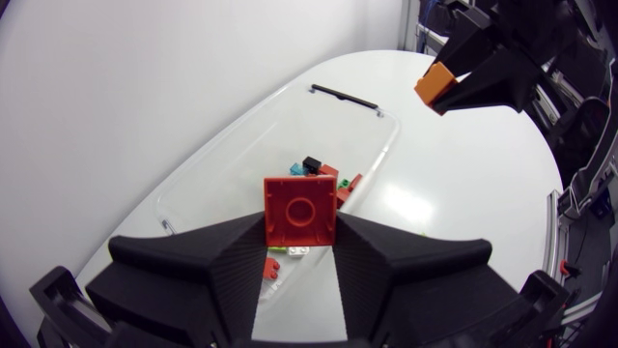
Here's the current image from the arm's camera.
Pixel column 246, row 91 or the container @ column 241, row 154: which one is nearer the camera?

the container @ column 241, row 154

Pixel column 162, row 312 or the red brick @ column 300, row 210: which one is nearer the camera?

pixel column 162, row 312

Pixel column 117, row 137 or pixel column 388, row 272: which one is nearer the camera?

pixel column 388, row 272

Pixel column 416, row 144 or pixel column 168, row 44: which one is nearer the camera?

pixel column 168, row 44

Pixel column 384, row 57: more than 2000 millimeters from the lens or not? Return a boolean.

false

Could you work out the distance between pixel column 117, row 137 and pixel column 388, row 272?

504 millimeters

